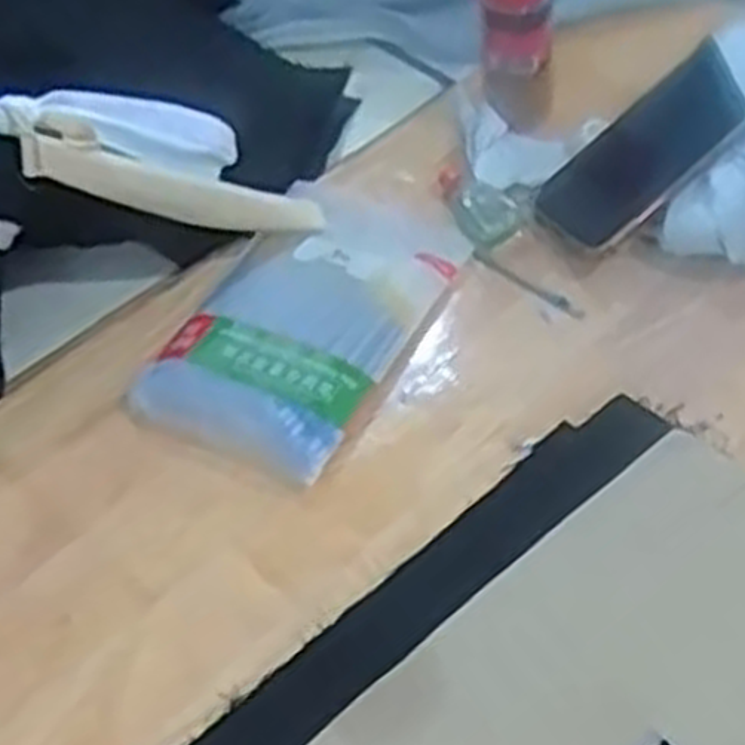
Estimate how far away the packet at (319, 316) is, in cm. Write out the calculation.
Opposite edges: (380, 205), (213, 447)
Physical size ≈ 15.3 cm
Size in the image = sqrt((380 - 213)^2 + (447 - 205)^2) = 294 px
Focal length ≈ 1180 px
Depth = focal length * physical size / size in the image = 1180 * 15.3 / 294 = 61.4 cm
